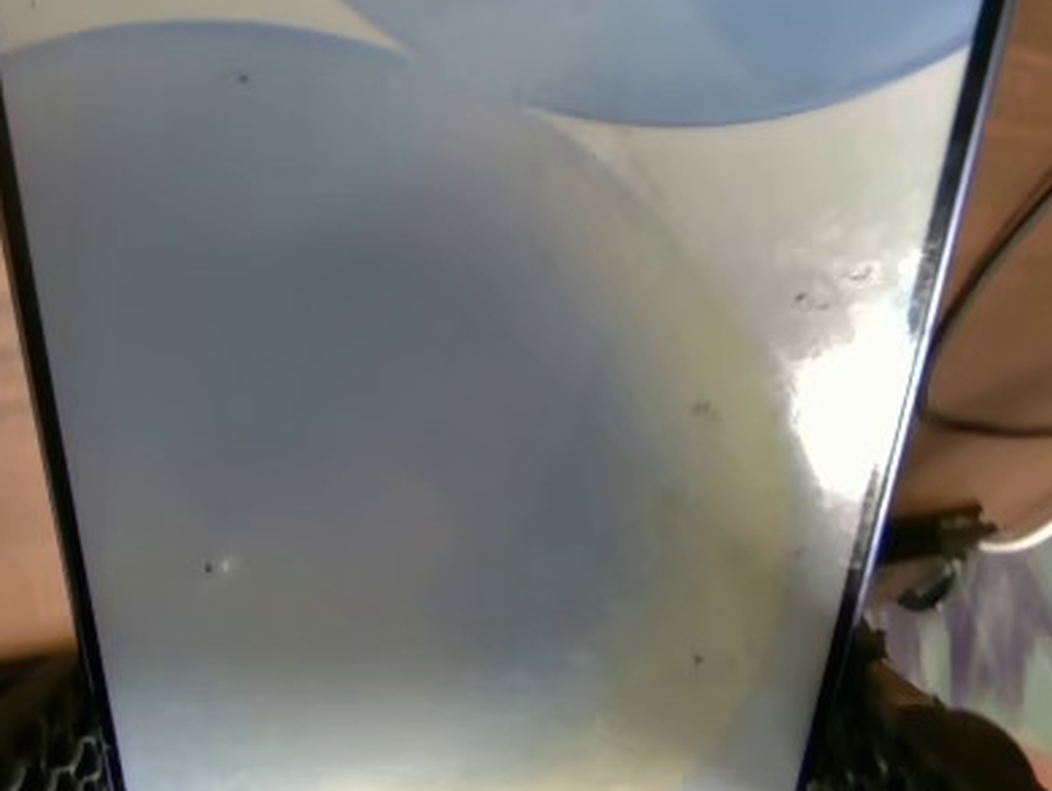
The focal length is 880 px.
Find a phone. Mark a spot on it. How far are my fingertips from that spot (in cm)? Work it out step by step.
Where the fingertips would meet: pixel (417, 702), depth ~ 9.5 cm
Phone: pixel (481, 176), depth ~ 7.2 cm
Ahead = object depth - fingertip depth = 7.2 - 9.5 = -2.3 cm
Right of the fingertips ~ 0.6 cm
Down from the fingertips ~ -5.1 cm
Distance = sqrt(ahead**2 + right**2 + down**2) = sqrt((-2.3)**2 + 0.6**2 + (-5.1)**2) = 5.6 cm
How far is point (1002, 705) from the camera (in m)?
0.973
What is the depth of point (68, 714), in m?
0.089
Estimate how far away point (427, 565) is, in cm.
8.5
